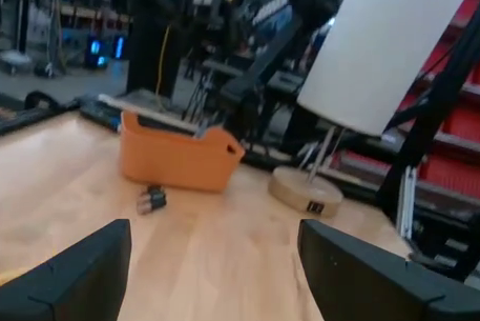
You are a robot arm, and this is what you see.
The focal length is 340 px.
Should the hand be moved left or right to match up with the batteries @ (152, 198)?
I'm going with left.
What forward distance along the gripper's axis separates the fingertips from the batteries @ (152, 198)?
Estimated 34.1 centimetres.
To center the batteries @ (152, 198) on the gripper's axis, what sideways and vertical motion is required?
You'd move 6.3 centimetres to the left and 13.6 centimetres down.
